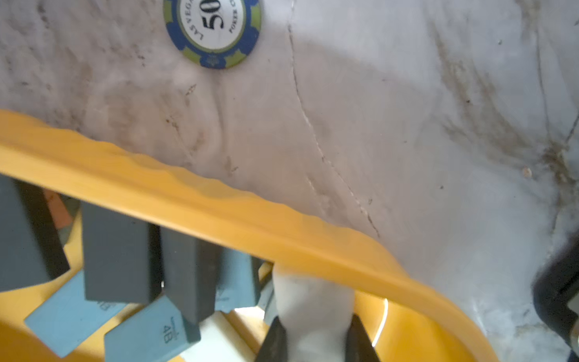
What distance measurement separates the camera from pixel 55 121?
130mm

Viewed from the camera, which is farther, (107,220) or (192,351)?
(192,351)

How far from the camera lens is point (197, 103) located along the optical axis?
0.123 m

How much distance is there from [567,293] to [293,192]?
0.134 metres

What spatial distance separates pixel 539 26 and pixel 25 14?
0.220 m

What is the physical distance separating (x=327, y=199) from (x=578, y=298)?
4.69 inches

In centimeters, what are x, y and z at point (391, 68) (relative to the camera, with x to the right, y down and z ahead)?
(4.6, -4.7, 11.3)

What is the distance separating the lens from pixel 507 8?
0.104 metres

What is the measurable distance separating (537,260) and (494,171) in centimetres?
5.3

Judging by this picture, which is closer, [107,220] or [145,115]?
[107,220]

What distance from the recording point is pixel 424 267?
5.13 inches

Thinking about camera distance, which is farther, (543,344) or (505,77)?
(543,344)

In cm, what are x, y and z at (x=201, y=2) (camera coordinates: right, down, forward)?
(-3.5, -6.9, 11.3)

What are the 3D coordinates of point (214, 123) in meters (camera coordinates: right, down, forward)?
(-0.033, -0.025, 0.125)

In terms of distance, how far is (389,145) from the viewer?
0.120 metres

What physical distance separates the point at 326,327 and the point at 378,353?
0.243 feet

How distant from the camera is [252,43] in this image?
11.4cm

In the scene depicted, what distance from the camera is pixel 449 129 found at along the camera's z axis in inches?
4.56

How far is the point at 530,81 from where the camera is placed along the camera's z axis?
10.9 centimetres

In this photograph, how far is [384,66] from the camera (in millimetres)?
113

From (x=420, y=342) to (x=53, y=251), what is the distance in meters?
0.151
